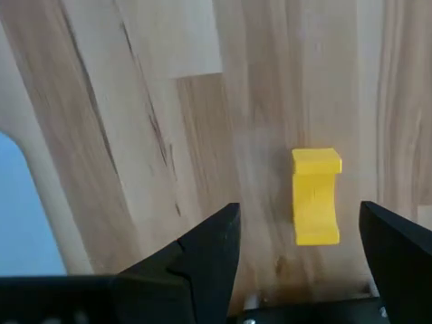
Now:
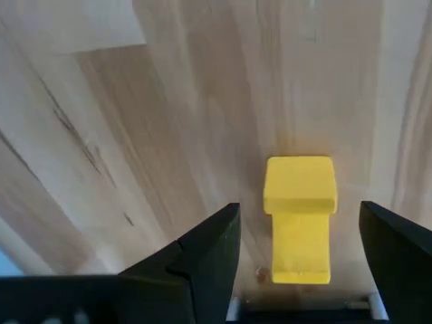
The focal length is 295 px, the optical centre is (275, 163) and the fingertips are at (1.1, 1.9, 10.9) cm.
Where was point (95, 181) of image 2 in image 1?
[162, 174]
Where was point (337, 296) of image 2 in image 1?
[341, 286]
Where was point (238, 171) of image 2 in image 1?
[270, 161]
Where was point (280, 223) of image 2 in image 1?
[299, 198]
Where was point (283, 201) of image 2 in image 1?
[304, 177]
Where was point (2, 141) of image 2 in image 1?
[102, 139]
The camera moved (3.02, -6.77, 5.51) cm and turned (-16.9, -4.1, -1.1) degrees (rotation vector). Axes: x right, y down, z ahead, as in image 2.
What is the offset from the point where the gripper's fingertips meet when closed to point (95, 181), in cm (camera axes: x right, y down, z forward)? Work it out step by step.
In image 1: (162, 174)
Lens distortion: small
With the camera's turn undone = (162, 174) rotated by (16.9, 4.1, 1.1) degrees = (183, 84)
Disparity in y = 84 − 181 = -97 px
Pixels from centre = 84 − 163 = -79 px
Depth = (focal length × move down − pixels from centre × move ahead) / disparity = (295 × (-6.77) − (-79) × 5.51) / (-97) = (-1997.15 − (-435.29)) / (-97) = -1561.86 / (-97) = 16.1 cm
Right of the camera = (x − centre x) × depth / focal length = (95 − 275) × 16.1 / 295 = -9.8 cm
Down from the camera = (y − centre y) × depth / focal length = (181 − 163) × 16.1 / 295 = 1.0 cm
Offset = (right, down, depth) − fingertips = (-9.8, 1.0, 16.1) − (1.1, 1.9, 10.9) = (-10.9, -0.9, 5.2) cm
Between the fingers? no
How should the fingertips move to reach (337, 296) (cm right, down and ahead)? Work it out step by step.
In image 1: (341, 286)
Lens distortion: small
With the camera's turn undone = (341, 286) rotated by (16.9, 4.1, 1.1) degrees = (356, 195)
Disparity in y = 195 − 296 = -101 px
Pixels from centre = 195 − 163 = 32 px
Depth = (focal length × move down − pixels from centre × move ahead) / disparity = (295 × (-6.77) − 32 × 5.51) / (-101) = (-1997.15 − 176.32) / (-101) = -2173.47 / (-101) = 21.5 cm
Right of the camera = (x − centre x) × depth / focal length = (337 − 275) × 21.5 / 295 = 4.5 cm
Down from the camera = (y − centre y) × depth / focal length = (296 − 163) × 21.5 / 295 = 9.7 cm
Offset = (right, down, depth) − fingertips = (4.5, 9.7, 21.5) − (1.1, 1.9, 10.9) = (3.4, 7.8, 10.6) cm
Between the fingers? no
